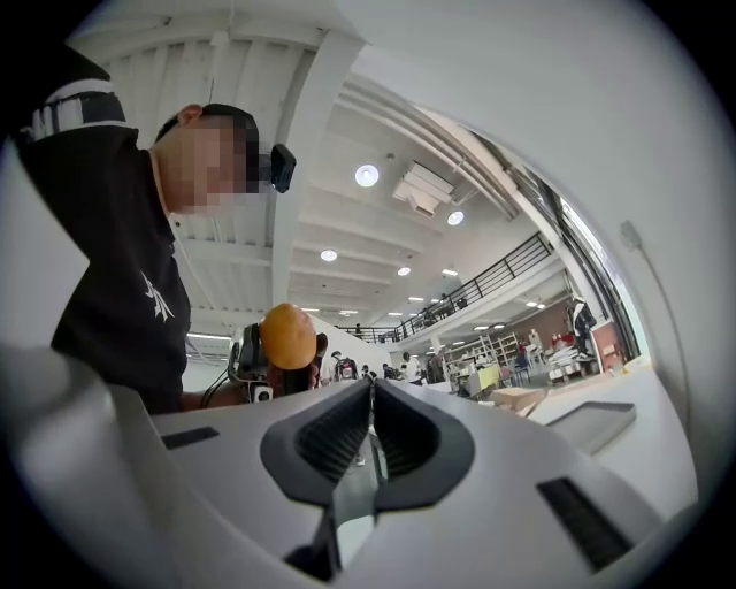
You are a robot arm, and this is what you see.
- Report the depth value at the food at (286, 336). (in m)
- 0.199 m.
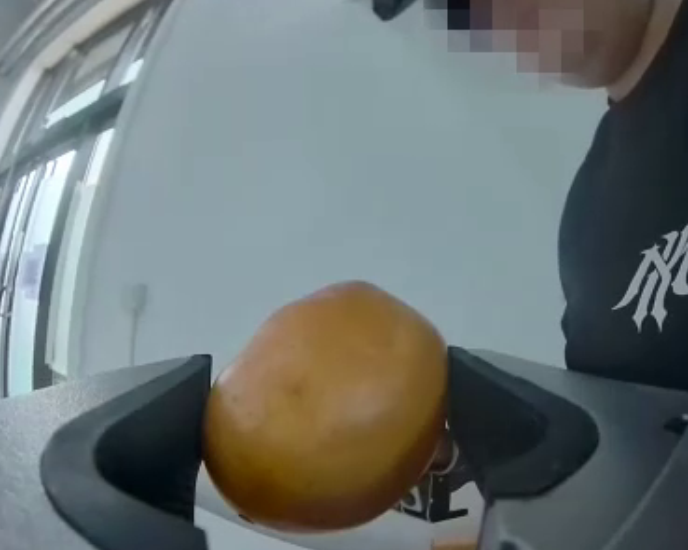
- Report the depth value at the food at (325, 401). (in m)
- 0.072 m.
